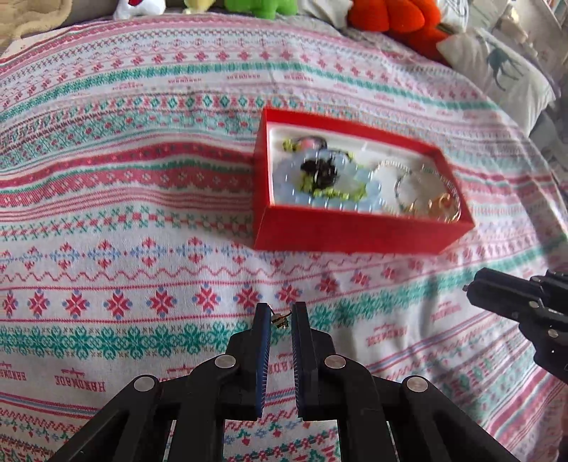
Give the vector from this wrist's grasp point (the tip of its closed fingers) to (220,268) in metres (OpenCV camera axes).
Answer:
(-0.042, -0.015, 0.035)

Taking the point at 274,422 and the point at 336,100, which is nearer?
the point at 274,422

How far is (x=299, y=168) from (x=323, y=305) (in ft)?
0.33

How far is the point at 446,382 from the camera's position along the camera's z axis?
16.5 cm

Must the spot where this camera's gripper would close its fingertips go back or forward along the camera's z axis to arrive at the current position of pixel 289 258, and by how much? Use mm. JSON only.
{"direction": "forward", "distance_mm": 60}

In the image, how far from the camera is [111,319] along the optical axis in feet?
0.40

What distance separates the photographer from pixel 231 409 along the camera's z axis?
6.3cm

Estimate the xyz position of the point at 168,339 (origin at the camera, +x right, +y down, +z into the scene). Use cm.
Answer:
(-6.8, 6.0, 13.1)

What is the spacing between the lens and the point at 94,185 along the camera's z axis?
0.15 m

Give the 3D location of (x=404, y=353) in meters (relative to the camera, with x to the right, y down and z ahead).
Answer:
(0.096, 0.091, 0.171)

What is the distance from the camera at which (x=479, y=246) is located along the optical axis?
24.8 centimetres

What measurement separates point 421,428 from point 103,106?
1.045 feet

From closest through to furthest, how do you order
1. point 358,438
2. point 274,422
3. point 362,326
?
point 358,438
point 274,422
point 362,326

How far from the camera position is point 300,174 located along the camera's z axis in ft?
0.58

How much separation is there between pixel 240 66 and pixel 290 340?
307mm

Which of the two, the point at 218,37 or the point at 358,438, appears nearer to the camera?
the point at 358,438

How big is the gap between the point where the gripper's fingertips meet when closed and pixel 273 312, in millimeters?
38

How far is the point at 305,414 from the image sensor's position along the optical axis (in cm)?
6.5

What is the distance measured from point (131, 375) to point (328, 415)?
11.6cm

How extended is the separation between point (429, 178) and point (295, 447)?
249mm

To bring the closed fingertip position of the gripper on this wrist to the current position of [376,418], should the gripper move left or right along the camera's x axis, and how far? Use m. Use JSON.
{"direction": "right", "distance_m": 0.025}

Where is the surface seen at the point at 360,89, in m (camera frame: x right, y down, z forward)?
(0.112, -0.217, 0.315)

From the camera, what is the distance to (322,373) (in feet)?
0.25

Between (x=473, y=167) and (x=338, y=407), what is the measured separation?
43.6 cm

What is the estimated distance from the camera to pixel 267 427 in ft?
0.40

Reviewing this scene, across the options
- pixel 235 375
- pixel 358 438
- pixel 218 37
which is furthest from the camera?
pixel 218 37

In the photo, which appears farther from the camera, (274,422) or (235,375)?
(274,422)
